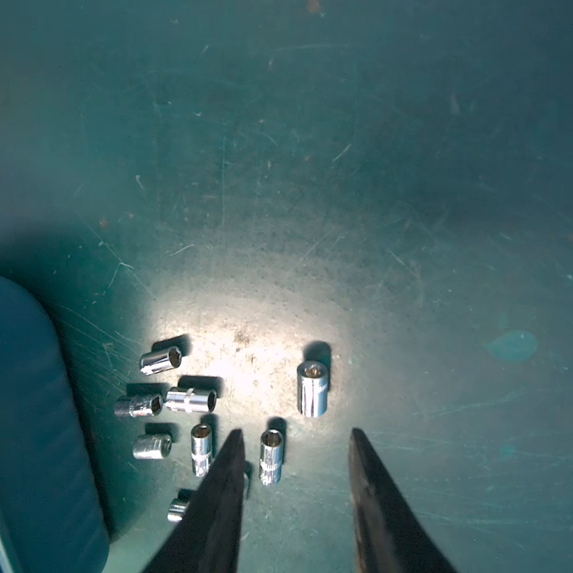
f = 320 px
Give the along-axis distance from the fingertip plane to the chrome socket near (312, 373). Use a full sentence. Ignoring sideways offset, the chrome socket near (312, 373) is ahead of the fingertips along the tool axis by 6.3 centimeters.
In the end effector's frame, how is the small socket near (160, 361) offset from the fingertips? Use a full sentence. Using the gripper's own axes, the move from the fingertips to the small socket near (160, 361) is 7.1 centimeters left, 2.9 centimeters down and 7.5 centimeters forward.
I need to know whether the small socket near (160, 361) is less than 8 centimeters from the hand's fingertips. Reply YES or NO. NO
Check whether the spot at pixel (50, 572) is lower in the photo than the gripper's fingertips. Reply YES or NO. YES.
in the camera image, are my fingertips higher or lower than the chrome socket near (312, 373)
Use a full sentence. In the camera image, the fingertips appear lower than the chrome socket near (312, 373).
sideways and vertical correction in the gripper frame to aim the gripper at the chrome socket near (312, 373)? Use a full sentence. To line the gripper up with the chrome socket near (312, 373) in its own frame, it should move 1.2 centimeters right and 2.5 centimeters down.
